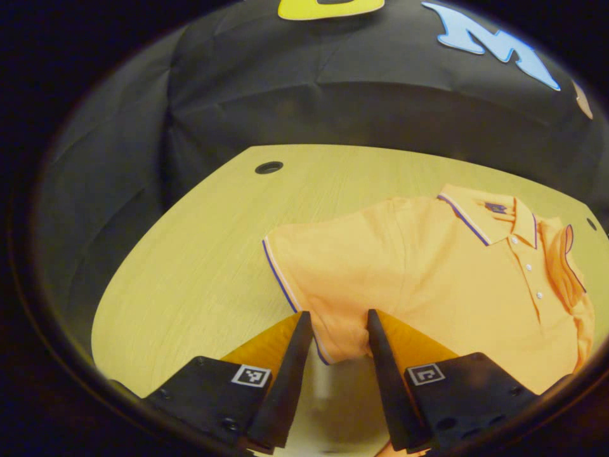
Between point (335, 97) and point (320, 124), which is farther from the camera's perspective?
point (320, 124)

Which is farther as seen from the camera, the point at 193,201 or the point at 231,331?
the point at 193,201

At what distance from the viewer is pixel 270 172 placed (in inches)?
14.70

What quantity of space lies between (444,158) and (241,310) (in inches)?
20.26

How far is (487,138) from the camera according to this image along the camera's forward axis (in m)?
0.288

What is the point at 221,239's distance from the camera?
0.803 feet

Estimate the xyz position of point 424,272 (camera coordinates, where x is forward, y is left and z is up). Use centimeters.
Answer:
(15.9, -10.9, -4.7)

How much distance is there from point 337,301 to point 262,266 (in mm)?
89

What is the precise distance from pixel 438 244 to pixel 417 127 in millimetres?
363

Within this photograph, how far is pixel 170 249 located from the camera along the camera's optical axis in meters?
0.245

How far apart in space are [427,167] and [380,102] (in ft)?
0.678

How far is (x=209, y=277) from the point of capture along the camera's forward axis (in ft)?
0.655

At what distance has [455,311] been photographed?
12.4cm

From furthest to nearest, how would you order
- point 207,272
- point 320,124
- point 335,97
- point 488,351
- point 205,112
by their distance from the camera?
point 205,112 → point 320,124 → point 335,97 → point 207,272 → point 488,351

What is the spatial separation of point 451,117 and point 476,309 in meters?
0.456

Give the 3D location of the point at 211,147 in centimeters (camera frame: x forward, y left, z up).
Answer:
(61.9, 34.3, 32.1)

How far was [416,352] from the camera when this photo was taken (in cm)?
7.1

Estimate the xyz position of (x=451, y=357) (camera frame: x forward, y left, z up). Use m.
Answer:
(0.058, -0.066, -0.070)

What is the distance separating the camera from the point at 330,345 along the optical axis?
0.385 feet

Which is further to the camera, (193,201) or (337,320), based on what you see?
(193,201)

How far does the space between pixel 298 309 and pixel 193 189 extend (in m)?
0.364

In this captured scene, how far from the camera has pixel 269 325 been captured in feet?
0.494

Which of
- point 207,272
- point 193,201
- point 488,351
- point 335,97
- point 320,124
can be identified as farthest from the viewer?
point 320,124
